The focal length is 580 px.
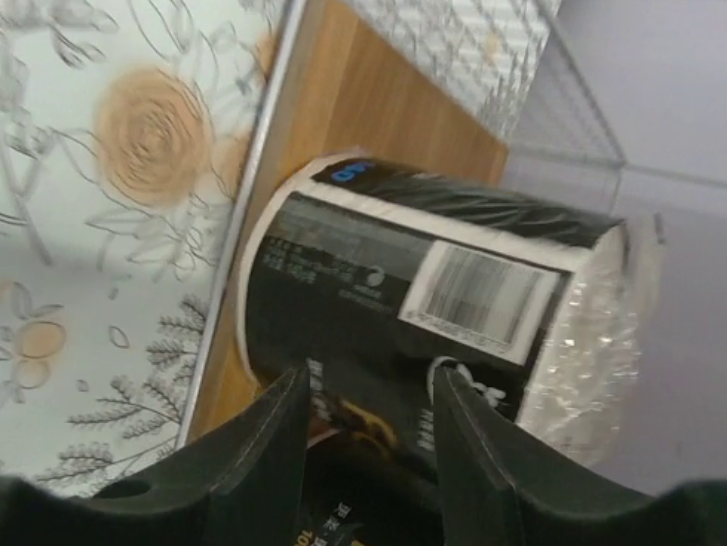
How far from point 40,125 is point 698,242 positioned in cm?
34.4

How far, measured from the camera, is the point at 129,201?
0.567 feet

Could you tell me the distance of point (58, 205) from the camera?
0.513 ft

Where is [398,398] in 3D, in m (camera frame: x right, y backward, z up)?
(0.010, -0.173, -0.038)

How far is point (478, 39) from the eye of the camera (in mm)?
314

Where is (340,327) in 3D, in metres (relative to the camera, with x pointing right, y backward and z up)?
(-0.007, -0.180, -0.017)

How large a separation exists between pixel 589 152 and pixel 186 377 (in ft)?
0.92

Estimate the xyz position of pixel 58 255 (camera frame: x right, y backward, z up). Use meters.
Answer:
(-0.083, -0.160, 0.005)

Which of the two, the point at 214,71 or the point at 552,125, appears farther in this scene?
the point at 552,125

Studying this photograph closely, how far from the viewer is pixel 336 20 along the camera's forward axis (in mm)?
205

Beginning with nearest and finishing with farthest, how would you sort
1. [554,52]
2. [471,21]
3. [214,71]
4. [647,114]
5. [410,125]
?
[214,71]
[410,125]
[471,21]
[647,114]
[554,52]

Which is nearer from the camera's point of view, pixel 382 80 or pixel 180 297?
pixel 180 297

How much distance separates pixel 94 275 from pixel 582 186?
291mm

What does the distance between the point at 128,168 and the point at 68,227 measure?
0.078 feet

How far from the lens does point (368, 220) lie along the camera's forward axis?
7.36 inches

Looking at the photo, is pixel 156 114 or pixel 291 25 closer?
pixel 156 114

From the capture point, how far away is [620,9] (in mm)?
397

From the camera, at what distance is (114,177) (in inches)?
6.60

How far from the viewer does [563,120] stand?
38.1cm

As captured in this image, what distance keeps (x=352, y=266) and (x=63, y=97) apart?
0.09 metres

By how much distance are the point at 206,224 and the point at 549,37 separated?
29.9 centimetres

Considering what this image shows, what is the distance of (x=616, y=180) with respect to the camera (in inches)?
13.27

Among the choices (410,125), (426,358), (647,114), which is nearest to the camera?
(426,358)
